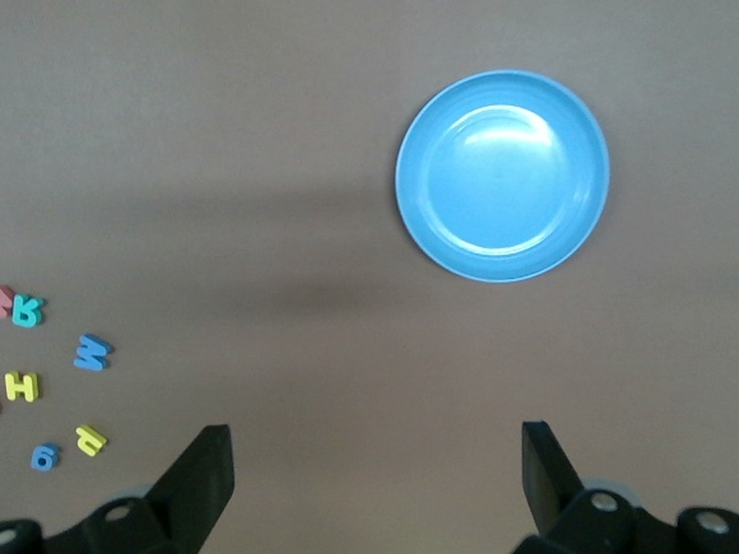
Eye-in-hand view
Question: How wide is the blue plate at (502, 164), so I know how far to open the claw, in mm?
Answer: Around 197 mm, I'd say.

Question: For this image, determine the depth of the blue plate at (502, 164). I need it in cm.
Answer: 47.3 cm, roughly.

